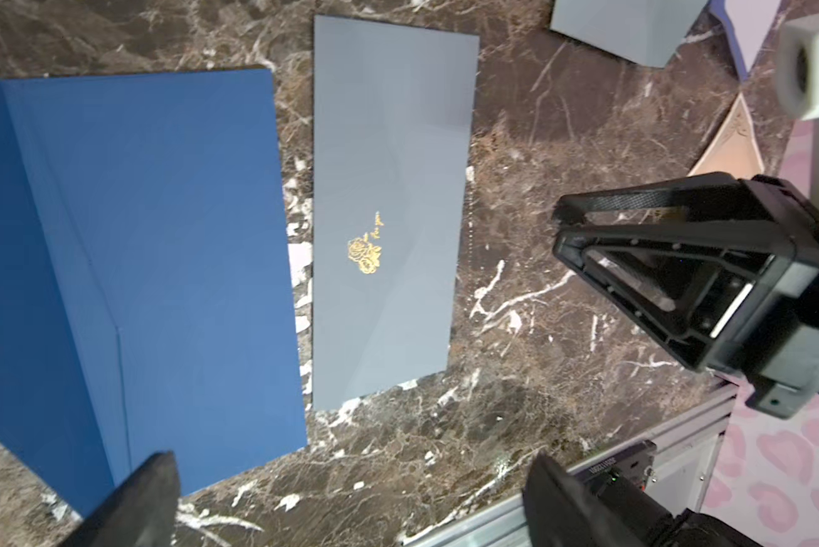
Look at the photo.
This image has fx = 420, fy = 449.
Suppose a sheet of paper hides the photo's left half. Would most of the blue envelope at <140, 267> be hidden?
=> Yes
If you stuck a marker halfway between the grey envelope at <387, 215> and the blue envelope at <140, 267>, which side of the marker would the blue envelope at <140, 267> be on, left or right?
=> Left
